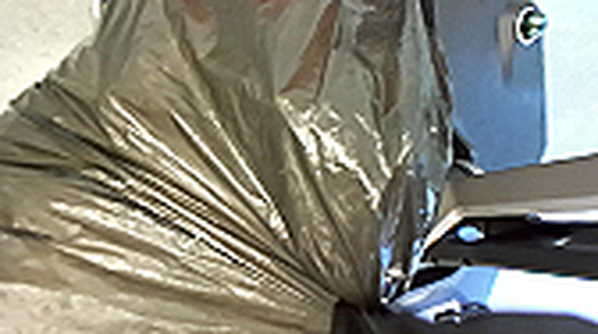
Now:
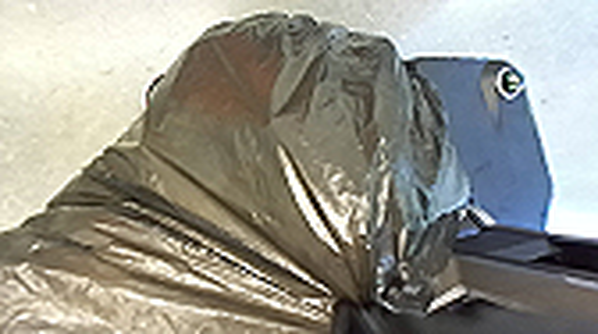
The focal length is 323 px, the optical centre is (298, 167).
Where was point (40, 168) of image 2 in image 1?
out of view
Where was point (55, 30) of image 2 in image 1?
out of view
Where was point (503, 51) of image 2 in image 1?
hidden
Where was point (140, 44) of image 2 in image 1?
out of view
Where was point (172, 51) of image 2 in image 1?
out of view
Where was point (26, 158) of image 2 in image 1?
out of view
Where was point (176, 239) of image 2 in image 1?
moved
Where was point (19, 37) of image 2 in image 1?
out of view
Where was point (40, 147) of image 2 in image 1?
out of view
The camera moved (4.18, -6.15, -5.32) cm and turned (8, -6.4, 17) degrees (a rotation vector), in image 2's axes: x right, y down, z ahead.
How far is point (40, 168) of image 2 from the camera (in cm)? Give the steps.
Match in image 1: out of view, so can't triangulate
Depth by eye ≈ 64.4 cm
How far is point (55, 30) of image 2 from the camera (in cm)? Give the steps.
Match in image 1: out of view, so can't triangulate
Depth by eye ≈ 67.7 cm
